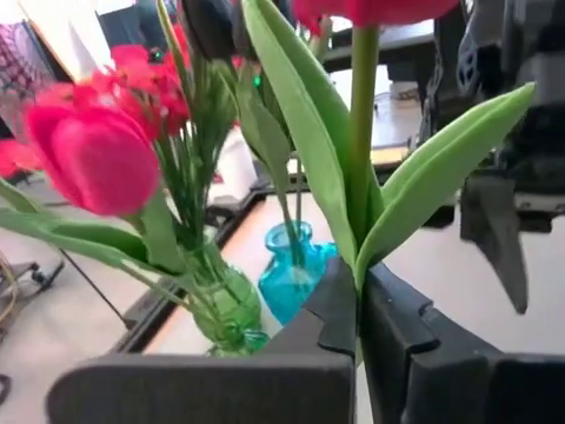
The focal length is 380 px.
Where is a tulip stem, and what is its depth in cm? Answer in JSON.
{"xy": [363, 34], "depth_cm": 8.3}
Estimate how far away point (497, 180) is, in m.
0.237
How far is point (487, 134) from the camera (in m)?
0.094
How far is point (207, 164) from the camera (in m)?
0.334
